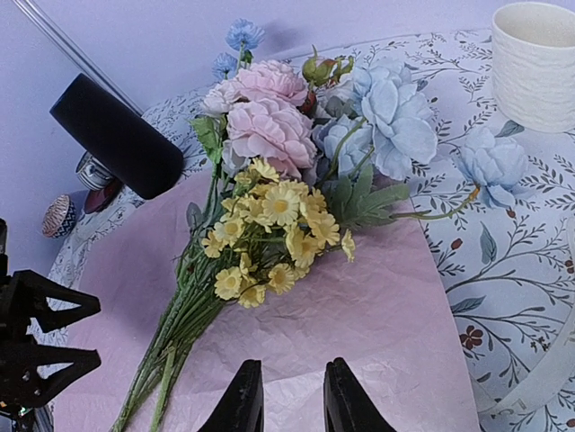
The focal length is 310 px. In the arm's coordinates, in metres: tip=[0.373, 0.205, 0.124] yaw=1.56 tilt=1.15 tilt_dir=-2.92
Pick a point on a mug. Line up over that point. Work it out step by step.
Mug: at (536, 63)
Where the gripper would land: (369, 385)
Error right in the image ≈ 0.185 m
Error up in the image ≈ 0.164 m
Image right, in the arm's axes = (cos(yaw), sin(yaw)) = (cos(1.56), sin(1.56)) = (0.011, 1.000)
Image up, in the arm's axes = (-sin(yaw), cos(yaw)) = (-1.000, 0.011)
Move = error right × image right + error up × image up = 0.185 × (0.011, 1.000) + 0.164 × (-1.000, 0.011) = (-0.162, 0.187) m
Target = tip + move = (0.373, 0.205) + (-0.162, 0.187) = (0.211, 0.392) m
Length of the move = √((-0.162)² + 0.187²) = 0.247 m
Already lined up (within 0.02 m)? 0.247 ≥ 0.02, so no
